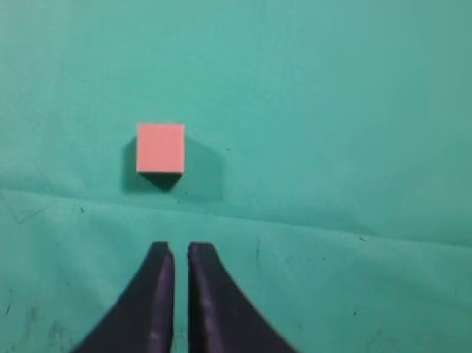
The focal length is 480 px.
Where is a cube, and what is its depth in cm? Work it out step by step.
Position in the image: (159, 147)
Edge pixels: (137, 147), (185, 149)
Span in the image = √((185 − 137)² + (149 − 147)²) = 48 px
Actual span ≈ 3.0 cm
Depth = focal length × actual span / span in the image = 480 × 3.0 / 48 = 30.0 cm
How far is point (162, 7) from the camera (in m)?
0.349
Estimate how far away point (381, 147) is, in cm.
34.2
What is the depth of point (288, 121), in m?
0.341
